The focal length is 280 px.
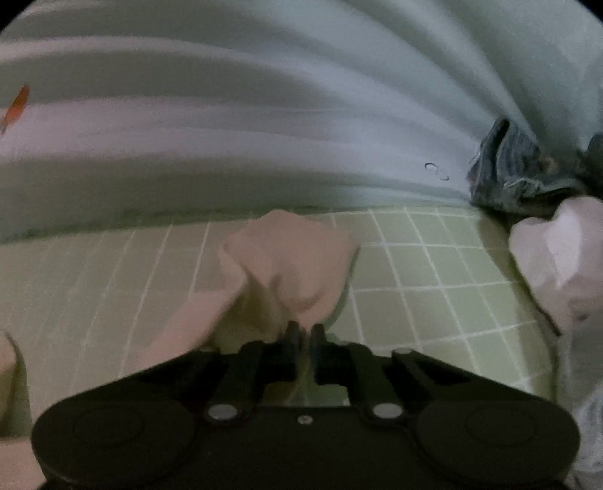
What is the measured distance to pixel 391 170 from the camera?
0.820ft

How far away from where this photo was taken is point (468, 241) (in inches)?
10.16

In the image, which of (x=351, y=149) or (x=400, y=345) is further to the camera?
(x=351, y=149)

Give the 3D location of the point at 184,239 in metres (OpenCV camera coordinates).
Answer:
(-0.113, -0.021, 0.242)

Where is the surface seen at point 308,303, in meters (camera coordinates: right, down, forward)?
(0.001, 0.025, 0.170)

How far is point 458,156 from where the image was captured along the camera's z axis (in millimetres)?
265

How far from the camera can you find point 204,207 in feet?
0.772

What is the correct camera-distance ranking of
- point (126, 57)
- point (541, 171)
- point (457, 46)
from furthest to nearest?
point (541, 171) > point (457, 46) > point (126, 57)

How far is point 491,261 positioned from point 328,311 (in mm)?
187

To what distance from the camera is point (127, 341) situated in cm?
16.4

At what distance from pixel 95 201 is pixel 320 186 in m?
0.212

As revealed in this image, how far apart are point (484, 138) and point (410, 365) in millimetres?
312

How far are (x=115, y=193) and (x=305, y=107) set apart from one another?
0.183 metres

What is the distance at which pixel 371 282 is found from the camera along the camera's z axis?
0.214m

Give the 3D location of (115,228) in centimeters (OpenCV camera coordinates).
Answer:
(-19.5, -3.4, 23.9)

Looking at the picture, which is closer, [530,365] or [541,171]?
[530,365]

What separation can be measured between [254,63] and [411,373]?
0.752 feet

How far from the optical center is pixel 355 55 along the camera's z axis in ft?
0.621

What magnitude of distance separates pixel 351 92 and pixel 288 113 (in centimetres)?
5.9

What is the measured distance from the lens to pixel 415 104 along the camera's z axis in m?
0.227

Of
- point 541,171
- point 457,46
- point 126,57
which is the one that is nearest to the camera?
point 126,57

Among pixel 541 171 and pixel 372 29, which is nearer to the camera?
pixel 372 29

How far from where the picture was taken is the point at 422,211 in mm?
288
